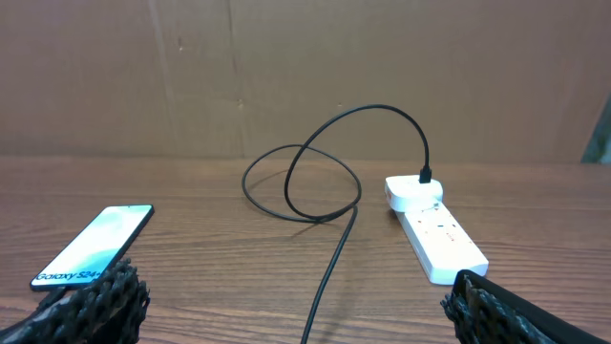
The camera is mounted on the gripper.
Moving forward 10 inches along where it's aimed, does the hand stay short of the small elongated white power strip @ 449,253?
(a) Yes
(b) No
b
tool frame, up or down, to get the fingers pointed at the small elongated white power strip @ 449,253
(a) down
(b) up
a
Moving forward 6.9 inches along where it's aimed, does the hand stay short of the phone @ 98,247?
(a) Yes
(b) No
a
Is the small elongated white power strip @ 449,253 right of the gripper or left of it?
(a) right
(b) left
a
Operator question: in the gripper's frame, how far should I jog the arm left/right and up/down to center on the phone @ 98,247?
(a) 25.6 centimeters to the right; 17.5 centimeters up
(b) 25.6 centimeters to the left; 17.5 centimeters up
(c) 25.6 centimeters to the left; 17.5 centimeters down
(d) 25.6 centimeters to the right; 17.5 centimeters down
c
